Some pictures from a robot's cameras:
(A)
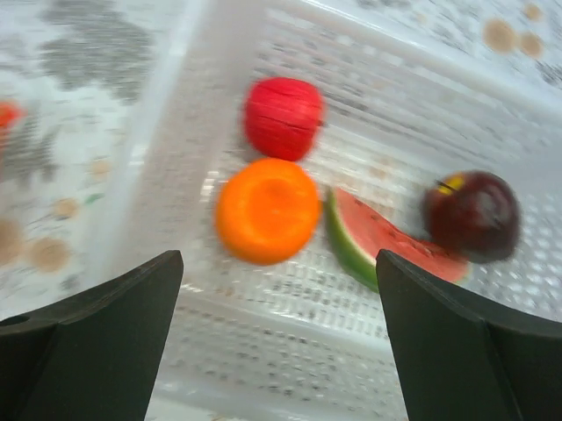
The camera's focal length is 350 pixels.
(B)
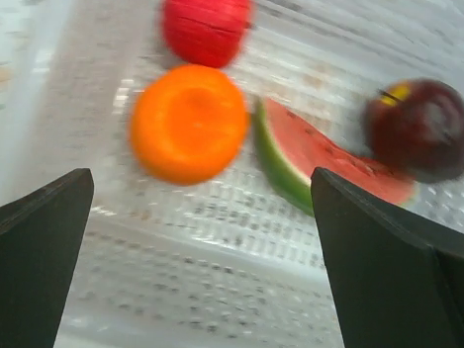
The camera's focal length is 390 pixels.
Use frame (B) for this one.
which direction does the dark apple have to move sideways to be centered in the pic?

Left

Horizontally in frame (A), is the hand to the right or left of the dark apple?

Left

